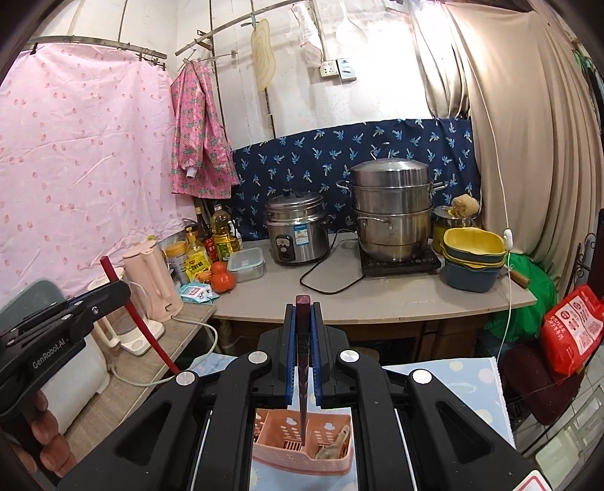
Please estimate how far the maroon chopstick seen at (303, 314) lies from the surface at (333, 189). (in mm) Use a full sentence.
The estimated distance from the surface at (333, 189) to the maroon chopstick seen at (303, 314) is 1008mm.
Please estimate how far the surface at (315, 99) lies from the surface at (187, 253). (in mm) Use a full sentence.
The estimated distance from the surface at (187, 253) to the surface at (315, 99) is 938mm.
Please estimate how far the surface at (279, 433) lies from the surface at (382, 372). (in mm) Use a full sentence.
The estimated distance from the surface at (382, 372) to the surface at (279, 433) is 362mm.
